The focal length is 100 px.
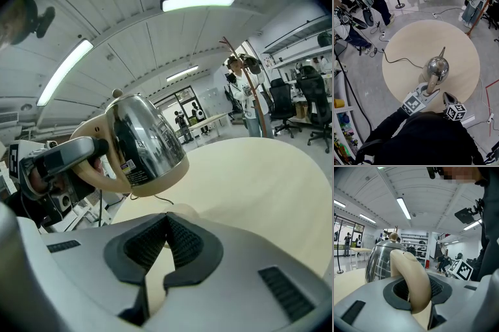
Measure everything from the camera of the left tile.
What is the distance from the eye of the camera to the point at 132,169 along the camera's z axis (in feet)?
0.474

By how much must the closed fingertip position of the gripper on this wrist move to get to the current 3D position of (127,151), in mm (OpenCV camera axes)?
(-50, -73, 30)

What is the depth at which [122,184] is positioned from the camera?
15.7 centimetres

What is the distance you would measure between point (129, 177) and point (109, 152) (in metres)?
0.050

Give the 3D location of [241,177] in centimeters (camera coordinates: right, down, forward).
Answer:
(28.8, 4.4, 31.9)

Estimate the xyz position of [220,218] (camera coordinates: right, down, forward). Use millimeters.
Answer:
(155, 149, 239)

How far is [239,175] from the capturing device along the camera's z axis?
335mm

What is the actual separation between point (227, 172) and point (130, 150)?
1.365 ft

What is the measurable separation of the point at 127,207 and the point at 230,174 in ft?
1.906

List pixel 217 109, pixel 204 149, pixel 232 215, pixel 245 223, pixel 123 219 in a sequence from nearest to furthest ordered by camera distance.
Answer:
1. pixel 245 223
2. pixel 232 215
3. pixel 123 219
4. pixel 204 149
5. pixel 217 109

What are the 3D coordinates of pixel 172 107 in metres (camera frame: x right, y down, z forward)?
(0.301, -2.902, 4.473)

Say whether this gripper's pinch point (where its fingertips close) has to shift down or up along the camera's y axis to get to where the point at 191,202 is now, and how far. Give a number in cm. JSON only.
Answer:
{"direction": "down", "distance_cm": 8.8}

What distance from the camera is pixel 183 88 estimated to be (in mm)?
4042

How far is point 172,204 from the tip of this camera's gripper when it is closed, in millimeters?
315

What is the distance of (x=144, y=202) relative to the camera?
521 millimetres

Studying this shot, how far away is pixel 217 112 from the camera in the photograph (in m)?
3.989

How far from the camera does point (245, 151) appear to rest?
17.27 inches

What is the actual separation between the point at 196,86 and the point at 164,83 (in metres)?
1.609

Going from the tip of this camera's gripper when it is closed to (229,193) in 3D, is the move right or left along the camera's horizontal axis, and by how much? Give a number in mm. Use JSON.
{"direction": "right", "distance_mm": 221}

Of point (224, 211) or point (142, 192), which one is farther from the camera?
point (224, 211)

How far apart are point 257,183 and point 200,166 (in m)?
0.336

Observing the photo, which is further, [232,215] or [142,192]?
[232,215]

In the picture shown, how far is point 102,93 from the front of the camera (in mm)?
2191

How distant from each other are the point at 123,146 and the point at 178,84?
5500mm

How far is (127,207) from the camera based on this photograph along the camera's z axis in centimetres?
55.8

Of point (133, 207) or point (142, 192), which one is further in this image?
point (133, 207)

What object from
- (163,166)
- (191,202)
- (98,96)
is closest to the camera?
(163,166)
